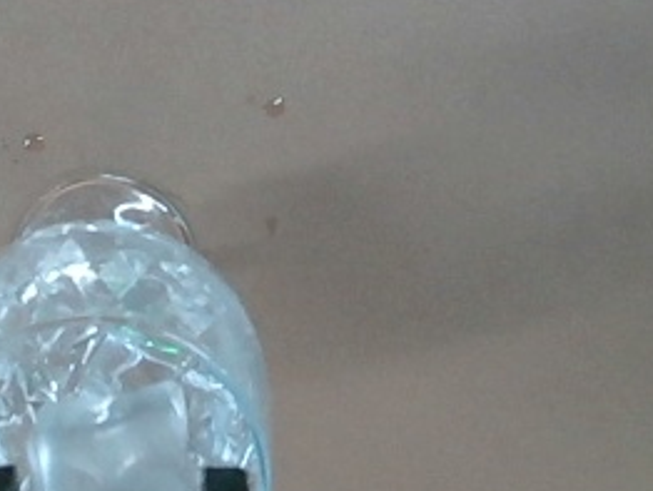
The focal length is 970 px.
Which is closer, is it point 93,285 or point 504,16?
point 93,285

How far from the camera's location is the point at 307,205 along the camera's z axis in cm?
37.3

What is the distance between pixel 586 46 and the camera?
0.384 m

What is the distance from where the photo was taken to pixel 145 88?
352mm

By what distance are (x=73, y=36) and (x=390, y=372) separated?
7.04 inches

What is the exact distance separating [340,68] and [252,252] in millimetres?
77

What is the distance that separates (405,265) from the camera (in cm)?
38.6

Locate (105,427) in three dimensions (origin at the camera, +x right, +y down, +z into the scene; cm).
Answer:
(-3.8, 3.2, 16.7)

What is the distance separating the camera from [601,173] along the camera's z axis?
395 mm

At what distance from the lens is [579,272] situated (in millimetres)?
401

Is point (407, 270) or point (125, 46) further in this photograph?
point (407, 270)

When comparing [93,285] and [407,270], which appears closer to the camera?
[93,285]

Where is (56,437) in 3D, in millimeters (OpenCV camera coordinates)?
(-47, 33, 165)

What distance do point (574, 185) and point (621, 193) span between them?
0.064 ft

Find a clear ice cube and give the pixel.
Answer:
(113, 484)

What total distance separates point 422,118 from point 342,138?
3.2 cm

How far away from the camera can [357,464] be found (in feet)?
1.302

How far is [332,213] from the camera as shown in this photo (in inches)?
14.80
